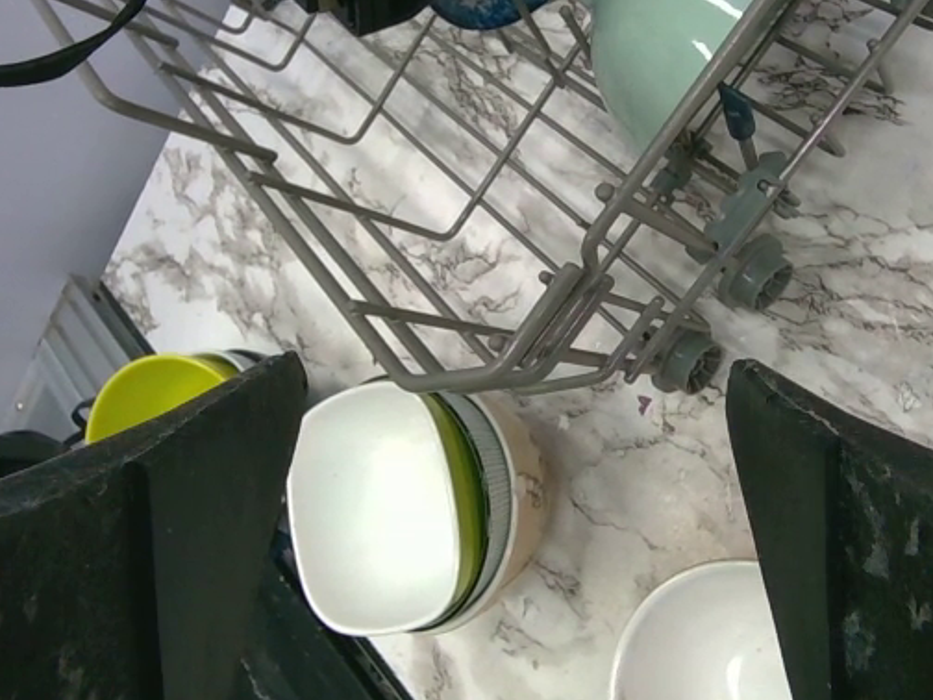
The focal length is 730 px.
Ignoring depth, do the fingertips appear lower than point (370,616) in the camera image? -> no
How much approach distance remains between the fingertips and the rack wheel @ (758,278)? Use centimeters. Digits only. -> 11.3
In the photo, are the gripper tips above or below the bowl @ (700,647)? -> above
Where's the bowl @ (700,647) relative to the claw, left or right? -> right
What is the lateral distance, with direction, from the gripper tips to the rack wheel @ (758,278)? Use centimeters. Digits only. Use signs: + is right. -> +9.7
